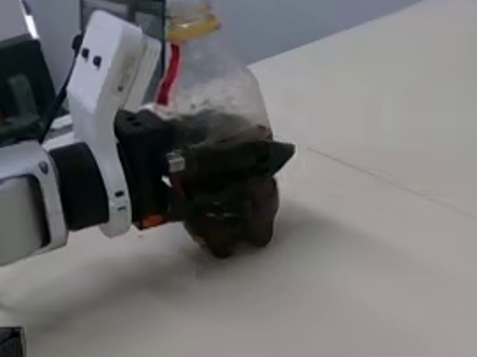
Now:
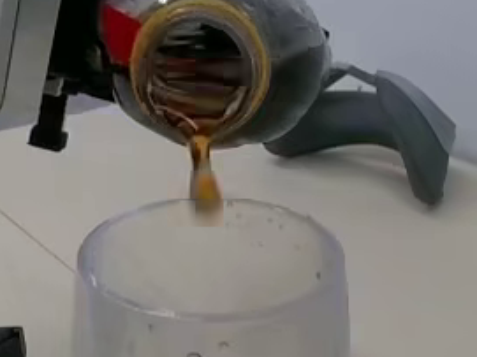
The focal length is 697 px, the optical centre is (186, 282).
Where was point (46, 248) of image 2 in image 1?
[310, 151]
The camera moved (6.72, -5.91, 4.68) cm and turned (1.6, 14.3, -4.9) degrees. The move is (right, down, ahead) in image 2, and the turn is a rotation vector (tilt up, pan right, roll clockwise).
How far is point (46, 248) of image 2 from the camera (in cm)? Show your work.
Match in image 1: (310, 151)
Lens distortion: small
With the camera's turn undone = (310, 151) rotated by (-1.6, -14.3, 4.9) degrees = (144, 176)
Disparity in x = 144 - 46 = 98 px
Pixels from centre = 144 - 186 = -42 px
Depth = (focal length × move right - pixels from centre × move ahead) / disparity = (697 × 6.72 - (-42) × 4.68) / 98 = (4683.84 - (-196.56)) / 98 = 4880.4 / 98 = 49.8 cm
